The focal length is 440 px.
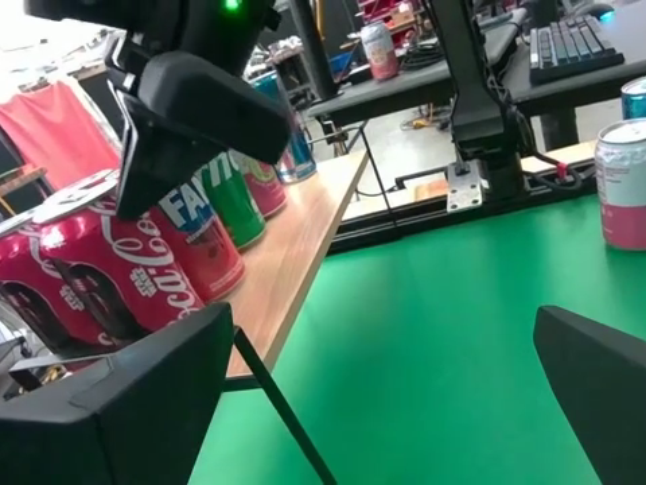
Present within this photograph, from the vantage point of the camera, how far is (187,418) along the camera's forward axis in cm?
8.4

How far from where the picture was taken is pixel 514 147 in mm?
560

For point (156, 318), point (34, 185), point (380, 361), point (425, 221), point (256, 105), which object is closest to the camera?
point (256, 105)

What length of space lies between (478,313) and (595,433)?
0.39 meters

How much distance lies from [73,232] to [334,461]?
0.877 ft

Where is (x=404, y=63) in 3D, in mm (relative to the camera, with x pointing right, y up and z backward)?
(194, 422, -1025)

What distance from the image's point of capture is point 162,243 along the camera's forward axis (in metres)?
0.31

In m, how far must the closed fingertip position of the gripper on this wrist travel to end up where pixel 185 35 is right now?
0.19

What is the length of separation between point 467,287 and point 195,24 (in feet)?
1.27

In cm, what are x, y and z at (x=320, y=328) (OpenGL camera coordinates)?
(-0.2, -10.5, -53.7)

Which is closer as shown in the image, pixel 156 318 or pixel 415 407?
pixel 156 318

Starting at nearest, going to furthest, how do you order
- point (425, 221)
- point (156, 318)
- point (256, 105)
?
point (256, 105)
point (156, 318)
point (425, 221)

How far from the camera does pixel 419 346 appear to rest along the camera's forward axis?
0.44 m

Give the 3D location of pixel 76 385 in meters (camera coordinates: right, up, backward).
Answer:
(-0.037, -0.022, -0.067)

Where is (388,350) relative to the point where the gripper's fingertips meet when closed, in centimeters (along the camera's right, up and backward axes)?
(5.3, -9.4, -34.7)

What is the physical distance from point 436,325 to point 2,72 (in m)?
5.69

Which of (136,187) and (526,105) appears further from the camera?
(526,105)

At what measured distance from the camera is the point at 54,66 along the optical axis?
489.4cm

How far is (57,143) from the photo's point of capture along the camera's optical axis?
15.018 ft

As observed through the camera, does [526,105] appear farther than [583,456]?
Yes

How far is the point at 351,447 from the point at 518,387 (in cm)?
15.0

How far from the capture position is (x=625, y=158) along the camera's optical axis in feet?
1.25

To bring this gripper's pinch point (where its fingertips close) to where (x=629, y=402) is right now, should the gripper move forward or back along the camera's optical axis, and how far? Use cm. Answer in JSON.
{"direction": "back", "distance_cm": 3.6}

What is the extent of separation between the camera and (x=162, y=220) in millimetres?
324

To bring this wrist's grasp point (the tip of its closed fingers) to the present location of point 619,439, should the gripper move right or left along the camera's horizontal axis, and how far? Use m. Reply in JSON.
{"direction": "right", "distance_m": 0.038}

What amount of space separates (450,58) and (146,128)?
400 mm

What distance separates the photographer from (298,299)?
32.6 cm
